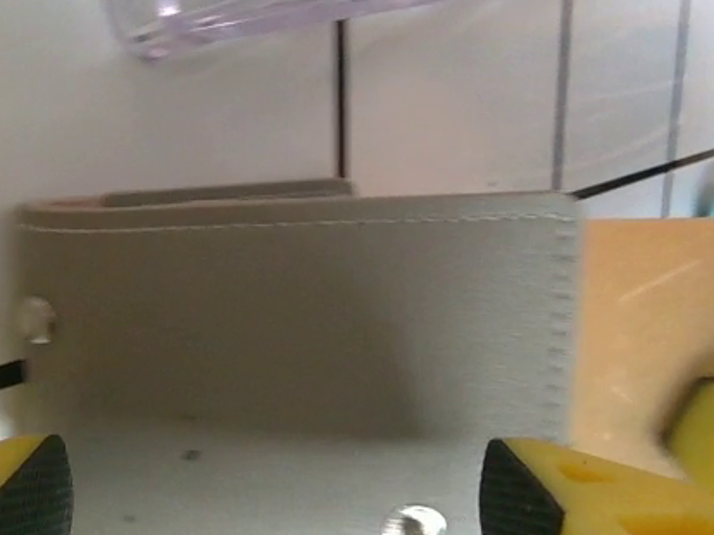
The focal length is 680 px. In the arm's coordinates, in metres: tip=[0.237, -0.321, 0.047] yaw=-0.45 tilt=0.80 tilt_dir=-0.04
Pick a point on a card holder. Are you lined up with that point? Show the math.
Card holder: pixel (306, 304)
Going straight down, the gripper lands at: (232, 444)
Error right in the picture ~ 0.008 m
Error up in the picture ~ 0.020 m
Picture right, in the arm's axes = (cos(yaw), sin(yaw)) = (cos(-0.45), sin(-0.45)) = (0.900, -0.435)
Picture up, in the arm's axes = (-sin(yaw), cos(yaw)) = (0.435, 0.900)
Move = error right * picture right + error up * picture up = 0.008 * (0.900, -0.435) + 0.020 * (0.435, 0.900) = (0.016, 0.015) m
New position = tip + move = (0.237, -0.321) + (0.016, 0.015) = (0.253, -0.306) m
Length of the move = sqrt(0.016**2 + 0.015**2) = 0.022 m
Lined up (within 0.02 m)? 0.022 >= 0.02, so no
